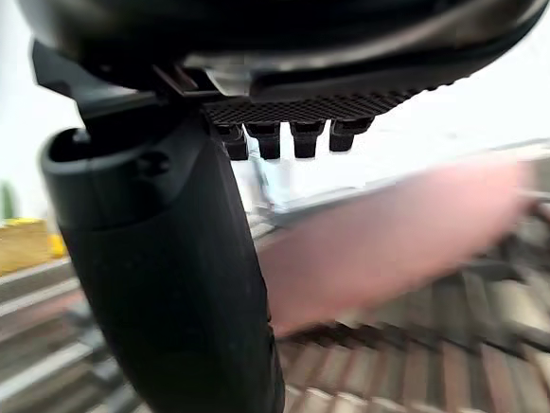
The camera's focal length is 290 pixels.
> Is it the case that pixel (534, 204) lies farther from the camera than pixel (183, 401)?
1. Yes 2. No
1
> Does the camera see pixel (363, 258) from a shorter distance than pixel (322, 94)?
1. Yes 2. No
2
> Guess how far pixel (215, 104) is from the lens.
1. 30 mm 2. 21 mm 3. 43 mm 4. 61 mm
4
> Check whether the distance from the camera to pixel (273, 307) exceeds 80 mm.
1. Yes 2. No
1
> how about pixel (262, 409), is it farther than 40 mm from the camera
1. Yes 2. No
1
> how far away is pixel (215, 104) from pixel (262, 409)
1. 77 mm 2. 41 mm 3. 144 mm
1
